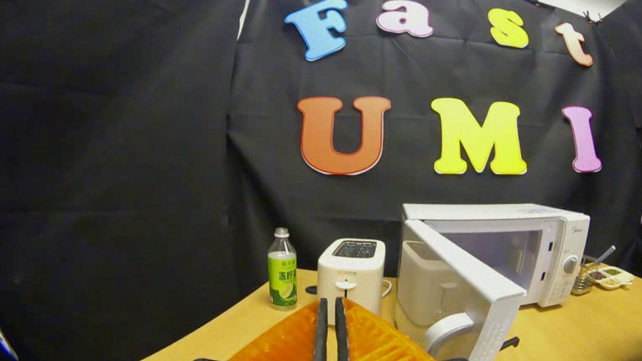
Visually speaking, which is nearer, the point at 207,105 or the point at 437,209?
the point at 437,209

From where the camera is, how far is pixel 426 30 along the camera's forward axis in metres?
0.84

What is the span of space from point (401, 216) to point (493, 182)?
0.35 m

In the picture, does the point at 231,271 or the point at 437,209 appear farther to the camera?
the point at 231,271

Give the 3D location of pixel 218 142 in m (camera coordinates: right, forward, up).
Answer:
(-0.367, 0.899, 0.153)

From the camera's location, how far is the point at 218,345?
1.161 ft

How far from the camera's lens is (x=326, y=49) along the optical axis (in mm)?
916

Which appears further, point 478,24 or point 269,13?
point 269,13

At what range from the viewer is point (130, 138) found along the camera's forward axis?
620 mm

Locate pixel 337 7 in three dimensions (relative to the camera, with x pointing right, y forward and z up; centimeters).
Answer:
(5.6, 91.0, 83.2)

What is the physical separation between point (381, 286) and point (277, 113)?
2.426ft

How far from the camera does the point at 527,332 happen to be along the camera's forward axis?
1.035 feet

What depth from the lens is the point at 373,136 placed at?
2.812 ft

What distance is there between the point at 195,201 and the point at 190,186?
0.186 ft

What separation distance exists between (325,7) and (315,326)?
4.020 feet

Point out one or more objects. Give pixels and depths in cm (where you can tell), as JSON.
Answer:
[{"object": "curved pale handle", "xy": [447, 332]}, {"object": "white microwave oven", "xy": [544, 252], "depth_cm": 39.9}]

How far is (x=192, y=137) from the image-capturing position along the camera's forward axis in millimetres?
808

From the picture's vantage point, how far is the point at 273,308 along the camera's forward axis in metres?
0.52
